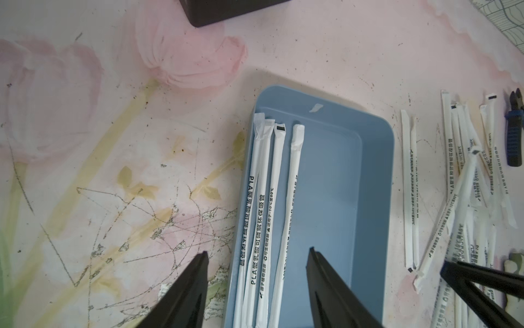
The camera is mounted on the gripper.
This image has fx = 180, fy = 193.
Question: how far from the shallow blue-grey plastic storage box located at (341, 210) are the gripper tips right now
Answer in a sentence.
Answer: The gap between the jaw tips and the shallow blue-grey plastic storage box located at (341, 210) is about 7.2 inches.

